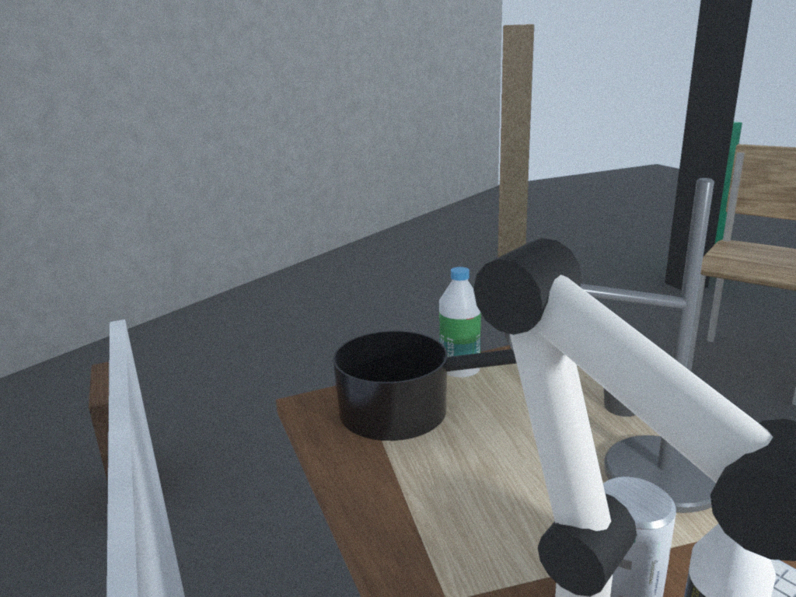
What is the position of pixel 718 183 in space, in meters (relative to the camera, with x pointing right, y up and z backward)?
(1.589, 0.568, -3.169)

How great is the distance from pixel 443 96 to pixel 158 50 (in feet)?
8.04

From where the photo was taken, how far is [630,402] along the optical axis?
410 mm

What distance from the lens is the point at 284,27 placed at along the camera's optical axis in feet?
11.73

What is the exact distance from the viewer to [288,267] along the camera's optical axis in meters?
3.97

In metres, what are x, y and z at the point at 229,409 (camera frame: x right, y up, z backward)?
(-0.641, -0.422, -2.436)

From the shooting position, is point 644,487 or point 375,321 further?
point 375,321

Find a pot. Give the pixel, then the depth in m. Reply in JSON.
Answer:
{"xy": [403, 399], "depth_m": 0.884}

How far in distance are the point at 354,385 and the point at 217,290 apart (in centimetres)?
284.7

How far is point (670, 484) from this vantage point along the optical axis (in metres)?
0.78

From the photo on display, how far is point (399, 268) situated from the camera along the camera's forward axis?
12.675 ft

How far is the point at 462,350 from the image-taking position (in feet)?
3.46

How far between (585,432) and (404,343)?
564 mm

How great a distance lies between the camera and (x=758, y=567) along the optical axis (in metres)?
0.49

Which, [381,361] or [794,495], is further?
[381,361]

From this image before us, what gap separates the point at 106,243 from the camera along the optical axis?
299.9cm

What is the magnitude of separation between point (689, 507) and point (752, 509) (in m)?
0.44

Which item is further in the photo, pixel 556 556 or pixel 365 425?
pixel 365 425
